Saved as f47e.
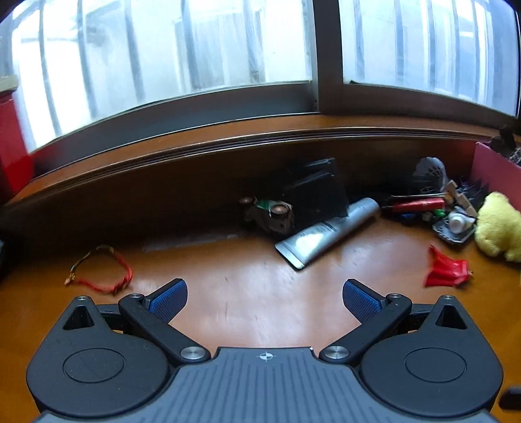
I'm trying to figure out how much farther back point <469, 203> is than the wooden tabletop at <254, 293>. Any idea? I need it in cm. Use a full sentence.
How much farther point <469, 203> is than the wooden tabletop at <254, 293> from the camera: 3.6 cm.
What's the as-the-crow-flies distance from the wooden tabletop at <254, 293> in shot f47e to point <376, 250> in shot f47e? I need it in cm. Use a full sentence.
A straight line from the wooden tabletop at <254, 293> in shot f47e to point <376, 250> in shot f47e would be 13.2 cm long.
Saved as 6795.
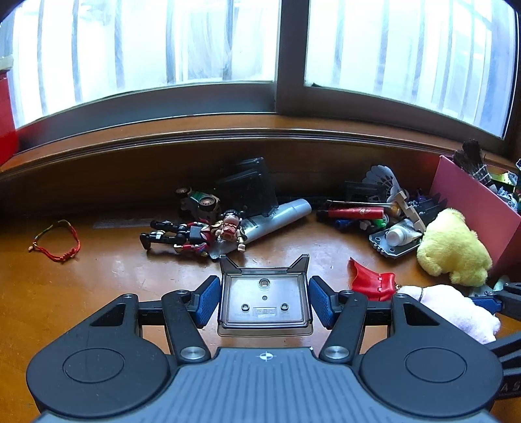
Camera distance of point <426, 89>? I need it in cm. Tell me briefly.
The distance between the lens and point <426, 89> is 48.2 cm.
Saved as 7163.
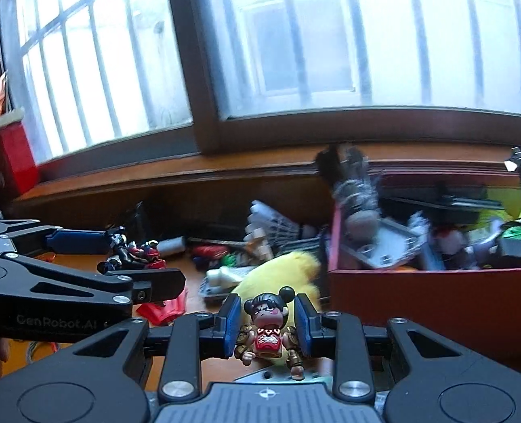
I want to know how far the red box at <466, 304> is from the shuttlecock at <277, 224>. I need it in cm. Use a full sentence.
The vector from the red box at <466, 304> to the shuttlecock at <277, 224> has a length of 23.1 cm.
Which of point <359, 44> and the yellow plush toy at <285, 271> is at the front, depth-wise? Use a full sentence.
Between point <359, 44> and the yellow plush toy at <285, 271>, the one more in the foreground is the yellow plush toy at <285, 271>.
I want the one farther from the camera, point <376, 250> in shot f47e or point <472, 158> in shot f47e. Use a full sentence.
Between point <376, 250> in shot f47e and point <472, 158> in shot f47e, the greater distance from the camera belongs to point <472, 158> in shot f47e.
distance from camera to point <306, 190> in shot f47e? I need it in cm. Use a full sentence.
Measured from the camera, point <306, 190> in shot f47e is 25.0 cm away.
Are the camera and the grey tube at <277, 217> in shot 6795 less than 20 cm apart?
no
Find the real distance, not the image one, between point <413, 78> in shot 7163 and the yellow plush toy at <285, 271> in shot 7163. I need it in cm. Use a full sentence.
The 3D distance between point <413, 78> in shot 7163 and the yellow plush toy at <285, 271> in shot 7163 comes to 45.5 cm.
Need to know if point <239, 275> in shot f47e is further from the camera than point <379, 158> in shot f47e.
no
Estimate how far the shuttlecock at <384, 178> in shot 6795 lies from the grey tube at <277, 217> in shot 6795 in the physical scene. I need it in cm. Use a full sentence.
Taking depth into account, the grey tube at <277, 217> in shot 6795 and the shuttlecock at <384, 178> in shot 6795 are 15.7 cm apart.
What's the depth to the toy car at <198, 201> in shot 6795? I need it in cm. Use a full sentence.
The toy car at <198, 201> in shot 6795 is at a depth of 25.7 cm.
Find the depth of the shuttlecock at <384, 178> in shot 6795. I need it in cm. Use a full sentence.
In camera coordinates, the shuttlecock at <384, 178> in shot 6795 has a depth of 29.5 cm.
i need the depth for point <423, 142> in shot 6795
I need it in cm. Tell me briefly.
The depth of point <423, 142> in shot 6795 is 31.6 cm.
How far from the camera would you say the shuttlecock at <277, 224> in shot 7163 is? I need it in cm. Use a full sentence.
The distance from the camera to the shuttlecock at <277, 224> in shot 7163 is 35.0 cm.
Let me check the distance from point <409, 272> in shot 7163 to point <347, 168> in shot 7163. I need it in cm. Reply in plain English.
Straight-line distance, point <409, 272> in shot 7163 to point <347, 168> in shot 7163: 10.8 cm.
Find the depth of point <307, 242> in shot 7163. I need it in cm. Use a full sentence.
The distance between the lens and point <307, 242> in shot 7163 is 31.9 cm.
